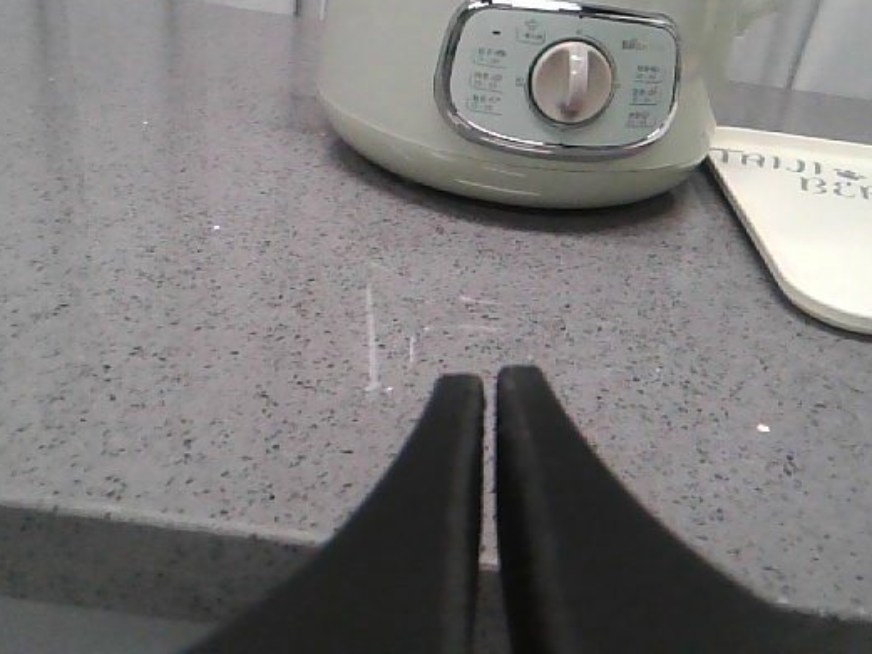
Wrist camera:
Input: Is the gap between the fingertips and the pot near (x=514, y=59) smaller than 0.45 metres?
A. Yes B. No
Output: A
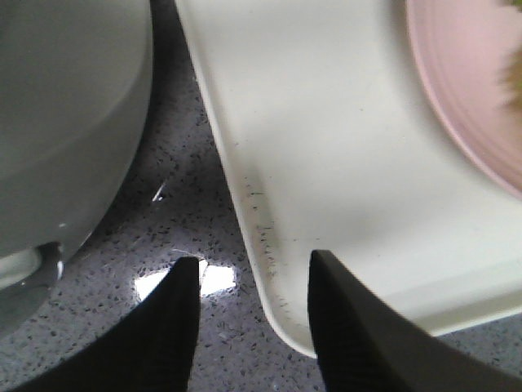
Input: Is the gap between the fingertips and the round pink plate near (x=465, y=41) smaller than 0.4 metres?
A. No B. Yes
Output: B
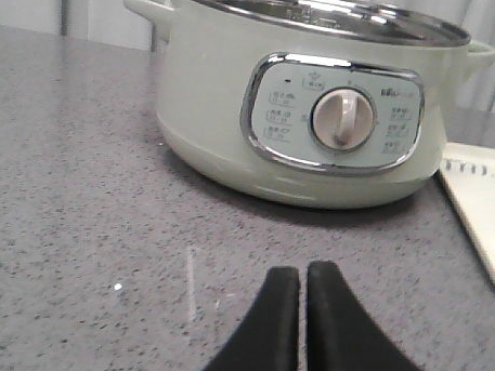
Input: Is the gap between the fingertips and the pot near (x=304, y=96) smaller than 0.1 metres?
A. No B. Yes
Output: A
